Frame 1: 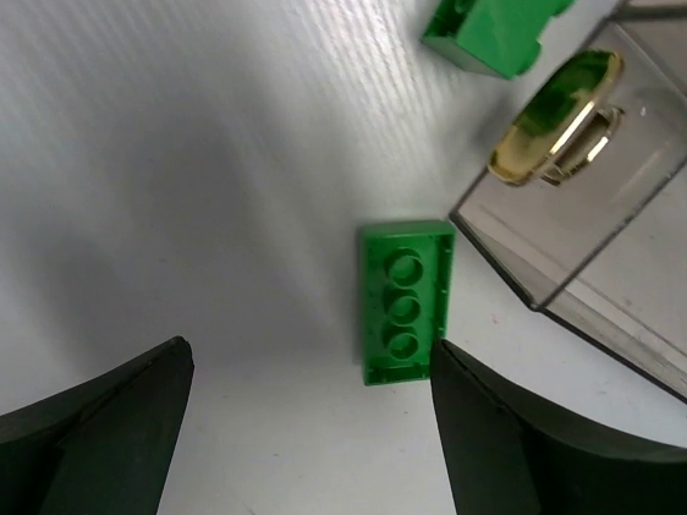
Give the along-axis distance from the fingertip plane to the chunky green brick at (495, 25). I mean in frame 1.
0.043 metres.

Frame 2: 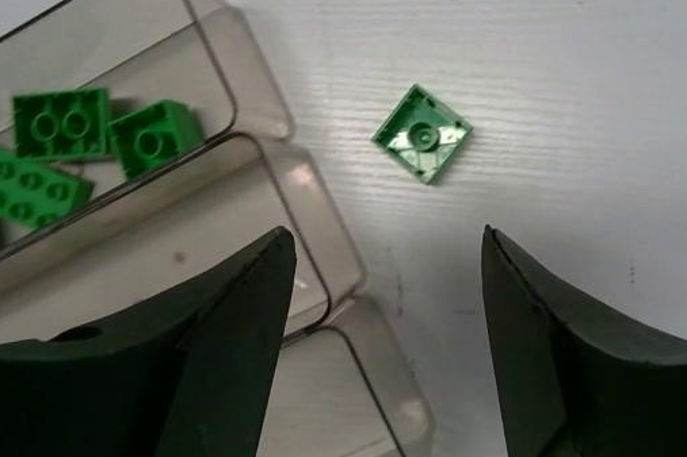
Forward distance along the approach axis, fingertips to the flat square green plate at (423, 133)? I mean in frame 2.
0.082 metres.

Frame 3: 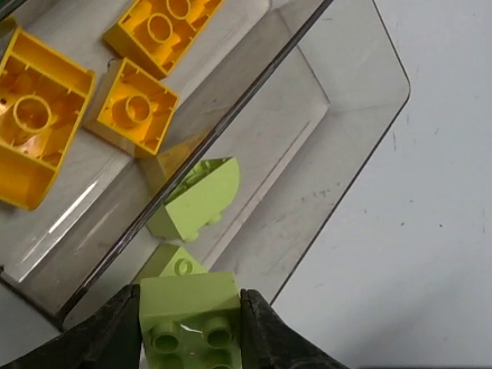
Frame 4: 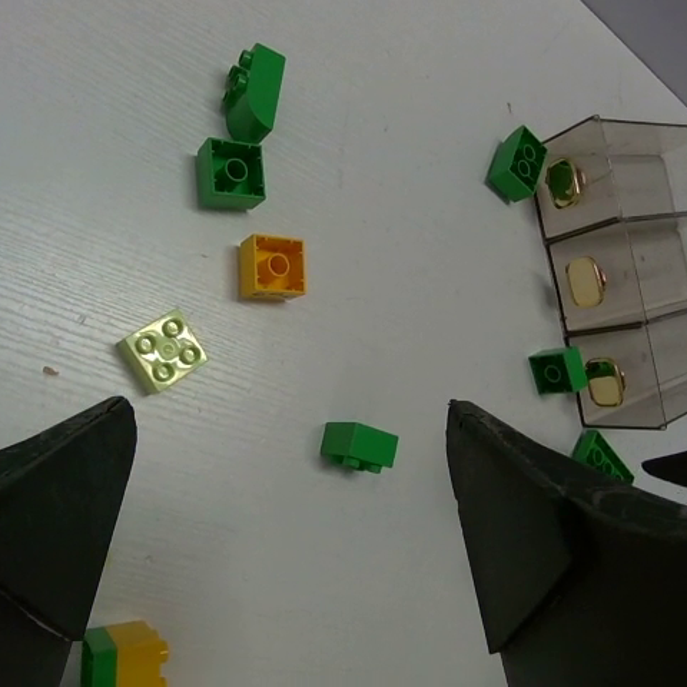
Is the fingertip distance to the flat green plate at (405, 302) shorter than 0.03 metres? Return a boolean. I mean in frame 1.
False

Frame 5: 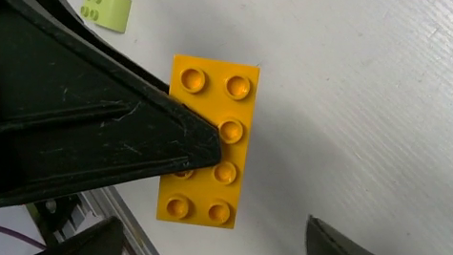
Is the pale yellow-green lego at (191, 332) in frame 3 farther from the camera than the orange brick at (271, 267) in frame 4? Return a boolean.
False

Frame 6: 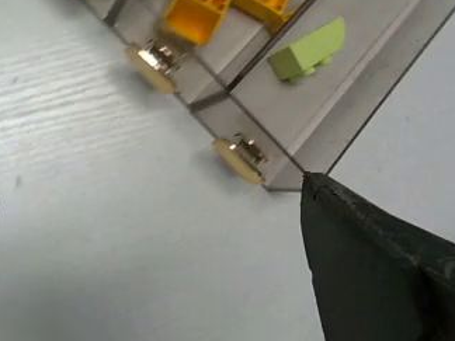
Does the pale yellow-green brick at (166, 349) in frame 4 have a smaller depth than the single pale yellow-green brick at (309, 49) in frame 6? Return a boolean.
True

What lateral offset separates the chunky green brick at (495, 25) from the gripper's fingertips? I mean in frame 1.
Right by 0.046 metres.

